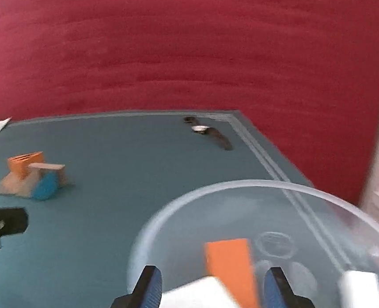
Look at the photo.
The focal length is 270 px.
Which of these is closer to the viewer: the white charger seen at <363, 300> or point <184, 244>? the white charger seen at <363, 300>
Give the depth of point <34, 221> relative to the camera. ~26.0cm
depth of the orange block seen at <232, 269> ~17.3cm
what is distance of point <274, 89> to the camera ~70.4cm
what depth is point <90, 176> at ~36.1cm
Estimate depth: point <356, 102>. ~72.8cm
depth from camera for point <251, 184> ~27.5cm
